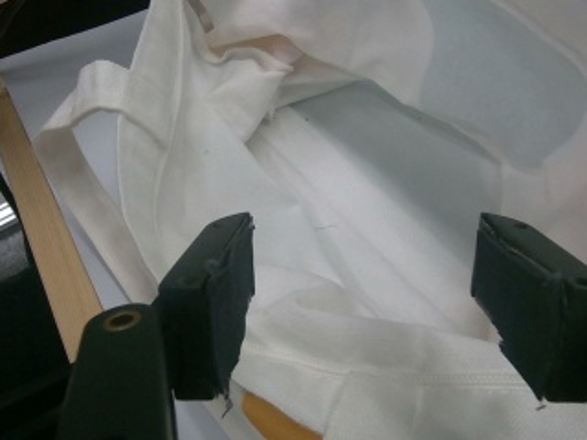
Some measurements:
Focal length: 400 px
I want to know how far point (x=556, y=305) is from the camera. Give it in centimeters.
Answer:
6.6 cm
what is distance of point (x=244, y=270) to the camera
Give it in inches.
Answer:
3.8 in
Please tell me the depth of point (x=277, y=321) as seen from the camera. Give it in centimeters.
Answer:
14.9 cm
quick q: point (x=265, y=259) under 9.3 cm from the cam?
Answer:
Nope
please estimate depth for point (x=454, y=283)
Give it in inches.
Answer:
8.7 in
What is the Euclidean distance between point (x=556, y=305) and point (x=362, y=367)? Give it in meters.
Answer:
0.081 m
